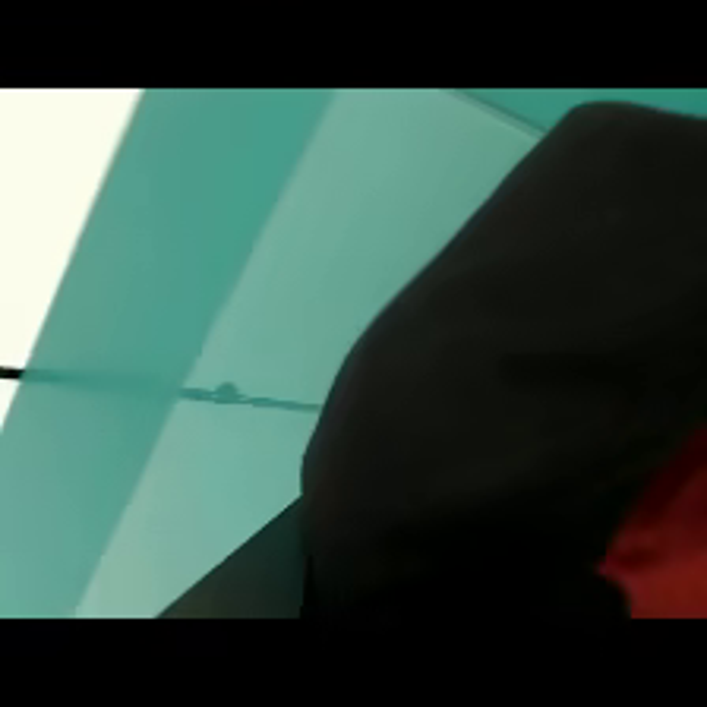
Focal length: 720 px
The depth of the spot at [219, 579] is 0.117 m.
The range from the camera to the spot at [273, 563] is 0.126 m.
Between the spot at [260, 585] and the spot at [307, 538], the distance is 0.016 m.
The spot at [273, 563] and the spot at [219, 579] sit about 0.012 m from each other.
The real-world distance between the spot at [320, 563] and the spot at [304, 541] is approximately 0.005 m.
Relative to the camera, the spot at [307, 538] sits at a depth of 0.130 m.
